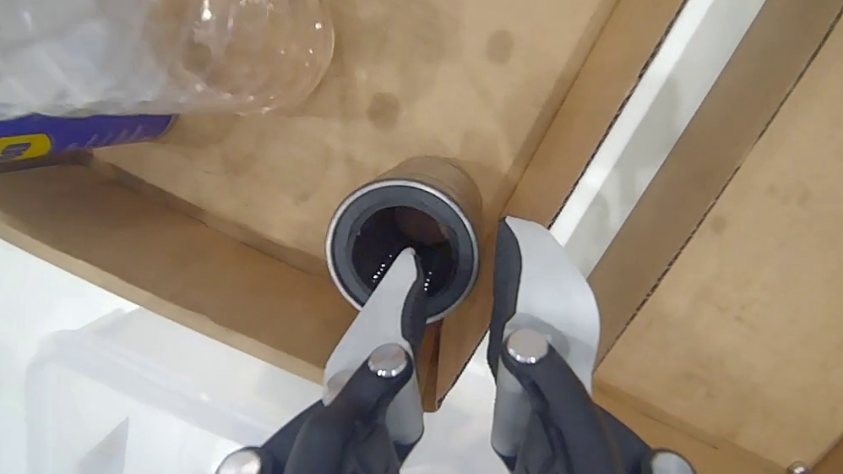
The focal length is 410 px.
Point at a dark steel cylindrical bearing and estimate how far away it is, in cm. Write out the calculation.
Location: (423, 204)
Opposite edges: (326, 234), (477, 241)
Apparent size = √((477 − 326)² + (241 − 234)²) = 151 px
True size ≈ 4.8 cm
Distance from the camera = focal length × true size ÷ apparent size = 410 × 4.8 ÷ 151 = 13.0 cm
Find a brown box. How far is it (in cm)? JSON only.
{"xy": [798, 291], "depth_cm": 20.6}
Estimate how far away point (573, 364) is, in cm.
9.3
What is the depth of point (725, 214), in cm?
19.3
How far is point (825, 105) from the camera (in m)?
0.175
